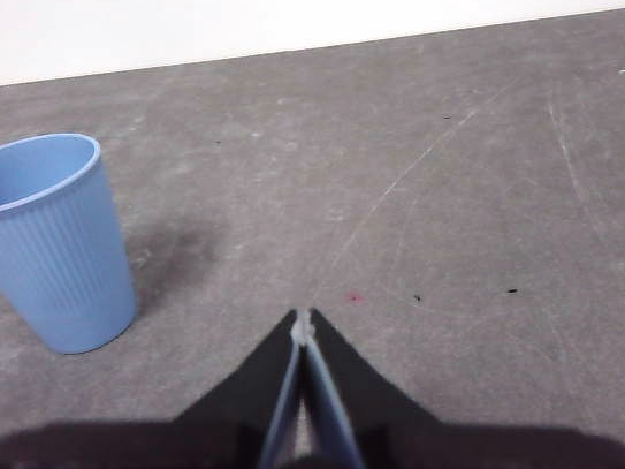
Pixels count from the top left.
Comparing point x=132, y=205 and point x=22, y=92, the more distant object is point x=22, y=92.
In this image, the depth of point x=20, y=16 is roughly 692 mm.
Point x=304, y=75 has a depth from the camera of 634 mm.
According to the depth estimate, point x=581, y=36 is 611 mm from the camera.
